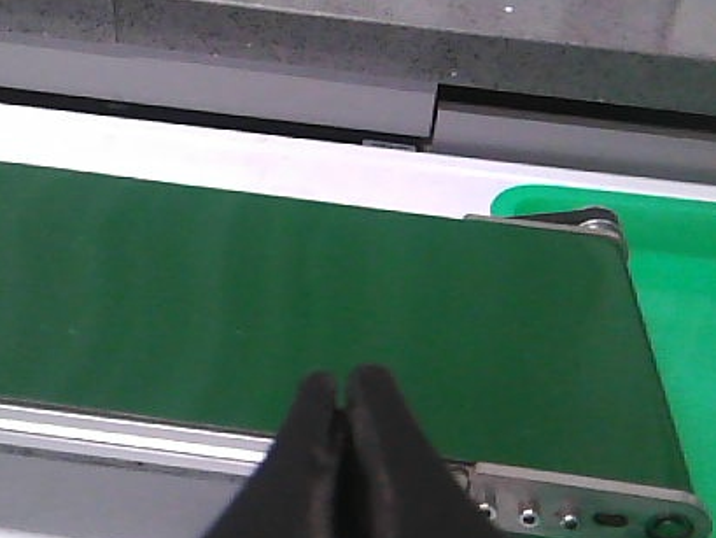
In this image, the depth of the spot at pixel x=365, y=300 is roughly 37 centimetres.
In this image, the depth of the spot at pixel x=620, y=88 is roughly 57 centimetres.
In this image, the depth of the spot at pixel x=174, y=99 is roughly 61 centimetres.
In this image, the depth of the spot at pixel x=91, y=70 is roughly 60 centimetres.
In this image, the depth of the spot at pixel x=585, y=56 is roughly 56 centimetres.
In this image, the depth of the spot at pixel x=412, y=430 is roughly 10 centimetres.
